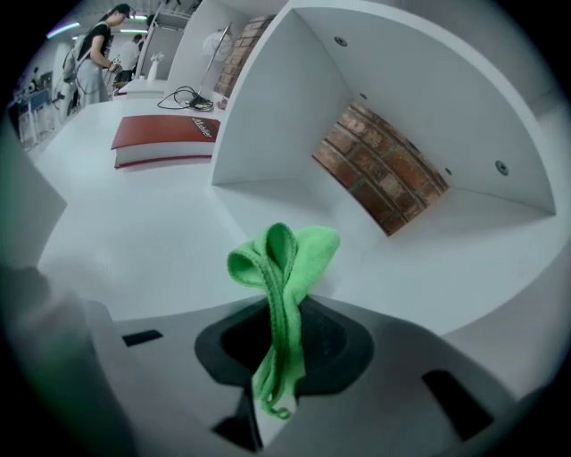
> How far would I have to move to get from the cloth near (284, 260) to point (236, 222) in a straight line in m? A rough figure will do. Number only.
0.10
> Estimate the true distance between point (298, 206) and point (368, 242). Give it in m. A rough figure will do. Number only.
0.18
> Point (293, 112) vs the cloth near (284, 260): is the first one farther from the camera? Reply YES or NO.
YES
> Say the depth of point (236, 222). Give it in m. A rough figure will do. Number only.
0.17
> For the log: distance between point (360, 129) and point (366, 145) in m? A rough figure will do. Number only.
0.04
